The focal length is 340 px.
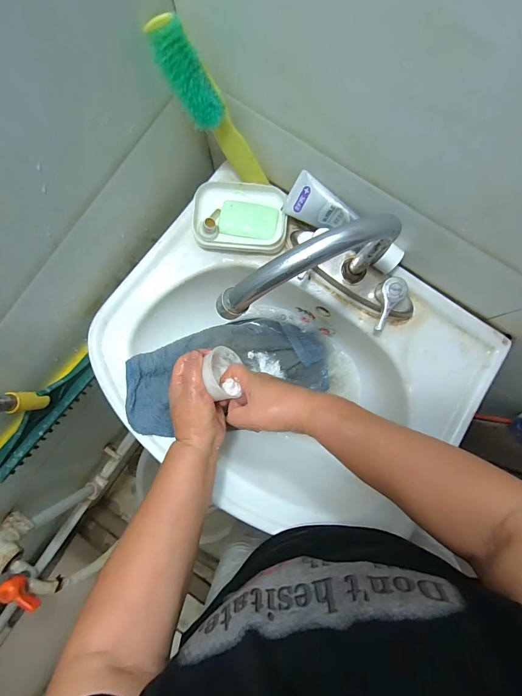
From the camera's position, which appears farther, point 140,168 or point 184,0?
point 140,168

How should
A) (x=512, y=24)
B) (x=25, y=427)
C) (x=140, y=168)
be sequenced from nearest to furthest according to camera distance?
(x=512, y=24)
(x=140, y=168)
(x=25, y=427)

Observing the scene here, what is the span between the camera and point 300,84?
0.304 metres

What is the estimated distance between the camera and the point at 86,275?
1.362 ft

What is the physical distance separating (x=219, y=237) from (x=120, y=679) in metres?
0.435

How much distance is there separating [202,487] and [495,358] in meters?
0.390

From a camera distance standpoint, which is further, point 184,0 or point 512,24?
point 184,0

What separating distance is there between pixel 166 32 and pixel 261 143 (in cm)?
14.4

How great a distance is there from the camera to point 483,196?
0.287m

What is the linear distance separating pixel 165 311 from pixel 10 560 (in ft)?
1.487

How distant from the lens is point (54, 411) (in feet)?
1.517

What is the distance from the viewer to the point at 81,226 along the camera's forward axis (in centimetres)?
35.9

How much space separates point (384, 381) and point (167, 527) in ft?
1.084

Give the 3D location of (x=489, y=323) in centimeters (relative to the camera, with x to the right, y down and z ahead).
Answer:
(29.2, -3.1, 44.1)

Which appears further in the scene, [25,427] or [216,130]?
[25,427]

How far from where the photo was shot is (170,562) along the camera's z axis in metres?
0.307

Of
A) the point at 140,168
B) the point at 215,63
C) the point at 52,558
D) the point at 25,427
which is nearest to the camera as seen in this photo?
the point at 215,63

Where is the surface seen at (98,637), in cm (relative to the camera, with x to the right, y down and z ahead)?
(-12.4, 22.0, 26.2)

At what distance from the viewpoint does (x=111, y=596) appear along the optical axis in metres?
0.280

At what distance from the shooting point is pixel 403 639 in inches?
10.86

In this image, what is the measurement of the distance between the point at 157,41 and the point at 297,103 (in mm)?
127

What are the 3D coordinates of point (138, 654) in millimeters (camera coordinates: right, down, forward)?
(-97, 241, 271)

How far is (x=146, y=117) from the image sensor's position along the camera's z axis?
0.350 metres
